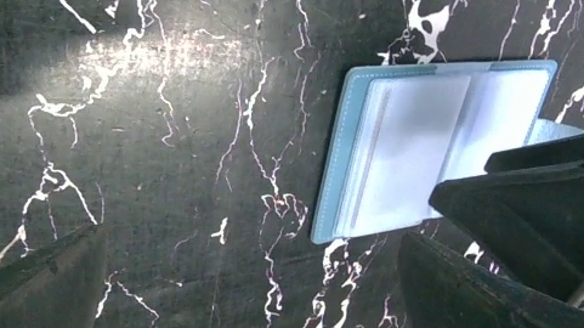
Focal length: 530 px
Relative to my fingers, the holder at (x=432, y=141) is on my right.
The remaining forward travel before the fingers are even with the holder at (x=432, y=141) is 12.4 centimeters.
